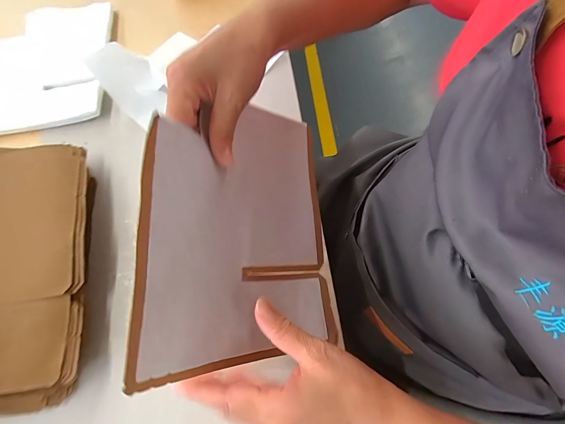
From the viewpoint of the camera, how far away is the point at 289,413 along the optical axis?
0.656 feet

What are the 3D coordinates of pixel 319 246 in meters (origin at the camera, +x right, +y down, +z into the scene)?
(0.041, 0.038, 0.326)

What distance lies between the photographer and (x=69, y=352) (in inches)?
11.22

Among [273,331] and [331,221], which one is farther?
[331,221]

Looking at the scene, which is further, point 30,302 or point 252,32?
point 30,302

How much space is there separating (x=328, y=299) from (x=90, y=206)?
0.318m

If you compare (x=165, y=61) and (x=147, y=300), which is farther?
(x=165, y=61)

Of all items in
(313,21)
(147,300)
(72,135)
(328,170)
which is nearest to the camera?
(147,300)

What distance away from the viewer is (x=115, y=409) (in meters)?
0.290

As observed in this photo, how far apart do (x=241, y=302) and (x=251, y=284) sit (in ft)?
0.061

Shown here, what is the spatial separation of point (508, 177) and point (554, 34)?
3.32 inches

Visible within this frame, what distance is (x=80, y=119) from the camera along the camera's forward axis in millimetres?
419

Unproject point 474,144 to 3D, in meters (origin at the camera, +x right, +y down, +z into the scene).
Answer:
(0.143, -0.050, 0.217)

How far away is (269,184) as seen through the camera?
1.054ft

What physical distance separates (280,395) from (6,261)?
309 mm

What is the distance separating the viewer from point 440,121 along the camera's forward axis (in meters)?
0.244

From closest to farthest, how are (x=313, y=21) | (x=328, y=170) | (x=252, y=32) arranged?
(x=252, y=32), (x=313, y=21), (x=328, y=170)

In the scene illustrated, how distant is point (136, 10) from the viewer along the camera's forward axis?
547 millimetres

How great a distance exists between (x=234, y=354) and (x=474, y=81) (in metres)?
0.287

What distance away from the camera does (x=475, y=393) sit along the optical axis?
0.309 metres

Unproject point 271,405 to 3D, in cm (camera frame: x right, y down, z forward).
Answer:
(-0.8, 13.5, 20.3)

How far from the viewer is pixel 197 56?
0.231 m

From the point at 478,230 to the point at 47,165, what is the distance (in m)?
0.453
